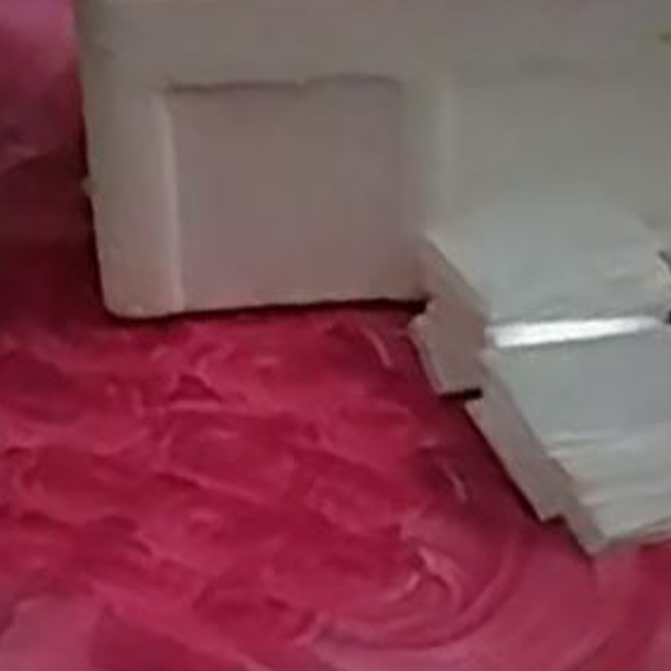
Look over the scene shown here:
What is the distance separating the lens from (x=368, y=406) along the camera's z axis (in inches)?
27.37

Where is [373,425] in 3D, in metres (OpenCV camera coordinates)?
(0.015, 0.036, 0.689)

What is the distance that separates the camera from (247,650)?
573 millimetres

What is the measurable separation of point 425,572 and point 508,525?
0.145 ft

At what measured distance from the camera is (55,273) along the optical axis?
779mm

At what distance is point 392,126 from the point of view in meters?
0.722

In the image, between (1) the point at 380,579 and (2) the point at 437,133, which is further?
(2) the point at 437,133

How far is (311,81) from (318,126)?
0.070ft

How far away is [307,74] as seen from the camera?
2.322ft

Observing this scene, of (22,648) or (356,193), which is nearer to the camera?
(22,648)

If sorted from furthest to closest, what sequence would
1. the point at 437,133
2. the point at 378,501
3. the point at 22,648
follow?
the point at 437,133
the point at 378,501
the point at 22,648

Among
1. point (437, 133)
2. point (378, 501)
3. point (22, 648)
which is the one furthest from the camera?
point (437, 133)

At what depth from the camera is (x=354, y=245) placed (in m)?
0.754

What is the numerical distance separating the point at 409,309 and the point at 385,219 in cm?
4.3

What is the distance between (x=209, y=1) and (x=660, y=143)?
0.226 meters

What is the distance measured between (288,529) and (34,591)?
9.3 cm

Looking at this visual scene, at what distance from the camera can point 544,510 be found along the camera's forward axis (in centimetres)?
63.0

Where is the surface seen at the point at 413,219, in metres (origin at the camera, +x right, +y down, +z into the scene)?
(0.034, -0.049, 0.755)

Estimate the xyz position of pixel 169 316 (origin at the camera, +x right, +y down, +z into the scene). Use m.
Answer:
(-0.071, -0.008, 0.755)

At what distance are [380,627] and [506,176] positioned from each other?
25.6 cm

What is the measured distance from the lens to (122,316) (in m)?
0.752

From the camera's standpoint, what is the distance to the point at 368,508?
64.1 centimetres

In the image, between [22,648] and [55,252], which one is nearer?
[22,648]
